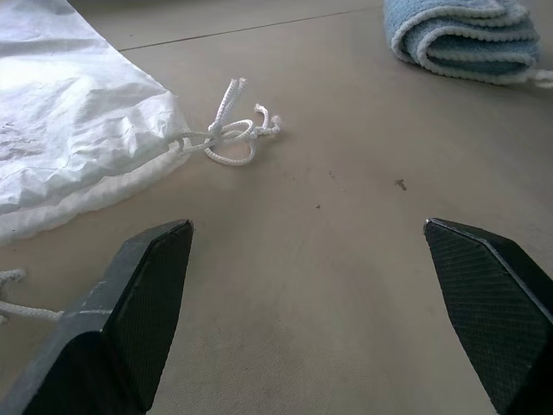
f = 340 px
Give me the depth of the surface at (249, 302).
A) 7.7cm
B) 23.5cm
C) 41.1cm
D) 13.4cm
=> D)
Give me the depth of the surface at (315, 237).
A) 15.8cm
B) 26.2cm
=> A)
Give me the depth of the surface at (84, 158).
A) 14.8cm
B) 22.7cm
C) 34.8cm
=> A)
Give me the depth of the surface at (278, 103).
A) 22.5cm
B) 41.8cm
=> A)
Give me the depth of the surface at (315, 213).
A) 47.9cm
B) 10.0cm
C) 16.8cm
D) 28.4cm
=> C)
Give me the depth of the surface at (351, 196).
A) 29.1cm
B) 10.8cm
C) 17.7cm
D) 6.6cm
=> C)
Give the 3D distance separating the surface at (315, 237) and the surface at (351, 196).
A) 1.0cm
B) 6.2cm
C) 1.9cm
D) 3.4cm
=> D)
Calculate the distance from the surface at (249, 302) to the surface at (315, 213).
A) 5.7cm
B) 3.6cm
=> A)
